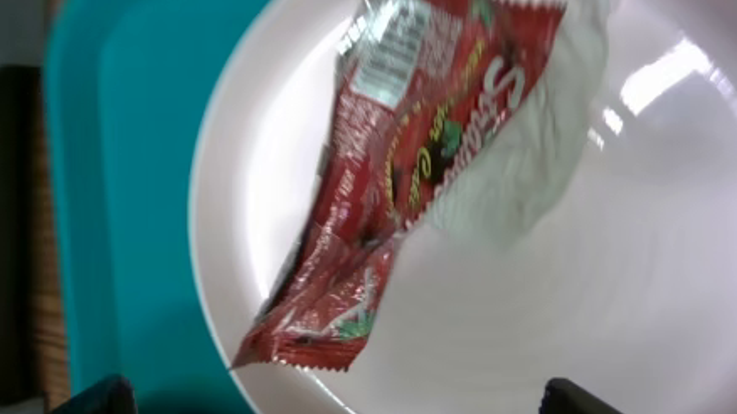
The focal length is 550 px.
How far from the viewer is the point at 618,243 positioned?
0.16 m

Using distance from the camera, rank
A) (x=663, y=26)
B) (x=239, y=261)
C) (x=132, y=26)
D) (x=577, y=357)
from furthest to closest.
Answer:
(x=132, y=26), (x=239, y=261), (x=577, y=357), (x=663, y=26)

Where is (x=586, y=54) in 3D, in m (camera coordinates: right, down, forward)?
(0.059, -0.041, 0.151)

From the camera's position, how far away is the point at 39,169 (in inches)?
9.23

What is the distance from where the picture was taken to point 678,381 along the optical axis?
15.8 cm

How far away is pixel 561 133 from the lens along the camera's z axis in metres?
0.16

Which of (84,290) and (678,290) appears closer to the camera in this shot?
(678,290)

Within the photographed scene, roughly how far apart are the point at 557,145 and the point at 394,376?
0.09 m

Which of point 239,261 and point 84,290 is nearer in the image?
point 239,261

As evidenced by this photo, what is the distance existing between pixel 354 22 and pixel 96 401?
0.13 m

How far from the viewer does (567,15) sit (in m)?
0.15

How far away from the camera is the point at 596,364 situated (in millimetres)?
165

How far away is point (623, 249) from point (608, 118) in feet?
0.12

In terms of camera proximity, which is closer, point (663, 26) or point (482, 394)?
point (663, 26)

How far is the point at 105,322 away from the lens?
0.742 feet

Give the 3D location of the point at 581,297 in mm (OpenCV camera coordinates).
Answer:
(62, 27, 165)

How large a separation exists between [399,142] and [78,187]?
0.14 meters

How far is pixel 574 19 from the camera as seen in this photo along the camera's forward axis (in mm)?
146

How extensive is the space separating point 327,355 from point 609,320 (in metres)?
0.09

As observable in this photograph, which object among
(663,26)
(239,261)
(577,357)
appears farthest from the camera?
(239,261)

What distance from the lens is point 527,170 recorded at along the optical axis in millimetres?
162

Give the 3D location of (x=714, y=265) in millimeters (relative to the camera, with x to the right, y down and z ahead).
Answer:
(93, 16, 152)

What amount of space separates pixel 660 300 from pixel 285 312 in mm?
111
